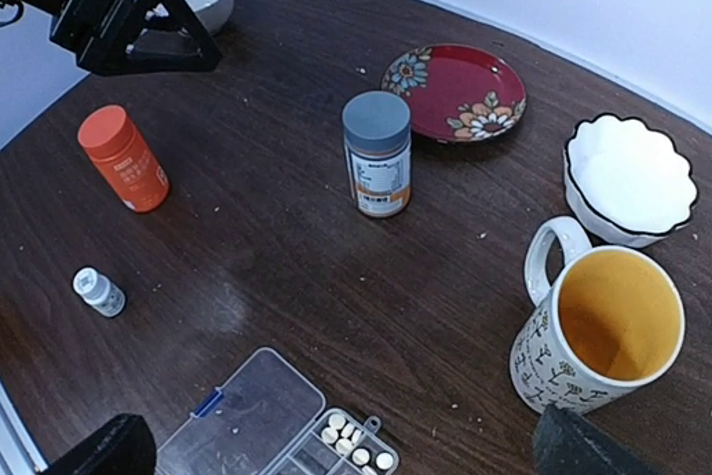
Which direction, right or left in the image, do you nudge the grey cap located at column 375, row 116 to move it nearer the cream mug?
Right.
If you trim the photo inward from its left edge, which gets cut off first, the grey cap located at column 375, row 116 or the cream mug?
The grey cap.
